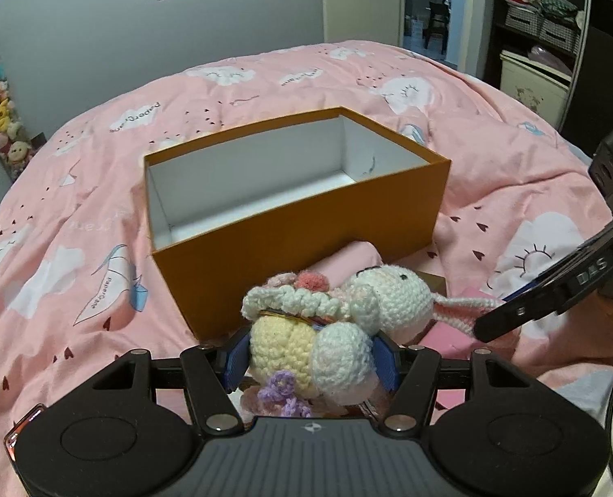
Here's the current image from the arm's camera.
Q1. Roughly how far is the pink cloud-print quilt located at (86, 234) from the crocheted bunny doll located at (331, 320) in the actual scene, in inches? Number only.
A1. 16

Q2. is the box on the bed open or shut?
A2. It's open, with its white inside showing.

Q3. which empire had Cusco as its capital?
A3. The Inca Empire had its capital at Cusco.

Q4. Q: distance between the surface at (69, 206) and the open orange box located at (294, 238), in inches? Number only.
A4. 19

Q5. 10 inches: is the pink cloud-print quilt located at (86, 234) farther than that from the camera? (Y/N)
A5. Y

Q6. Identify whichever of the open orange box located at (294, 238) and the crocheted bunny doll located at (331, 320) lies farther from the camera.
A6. open orange box

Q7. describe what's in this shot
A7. A black gripper is holding a crocheted toy in front of a box on a bed with pink patterned bedding, with another dark gripper arm reaching in from the right.

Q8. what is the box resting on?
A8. It's resting on the pink patterned bedding.

